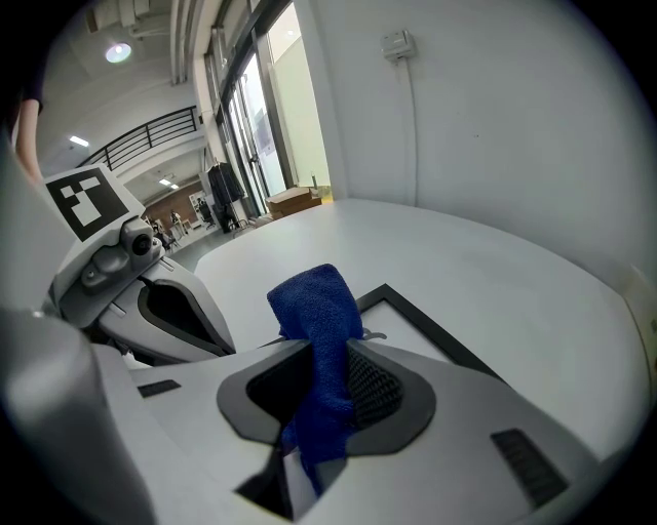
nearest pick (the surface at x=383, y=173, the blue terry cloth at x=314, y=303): The blue terry cloth at x=314, y=303.
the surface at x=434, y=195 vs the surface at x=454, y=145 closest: The surface at x=454, y=145.
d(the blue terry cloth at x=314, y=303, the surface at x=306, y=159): 133.4 centimeters.
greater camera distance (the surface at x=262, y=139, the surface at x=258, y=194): The surface at x=258, y=194.
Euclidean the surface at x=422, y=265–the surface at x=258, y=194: 261.0 centimeters.
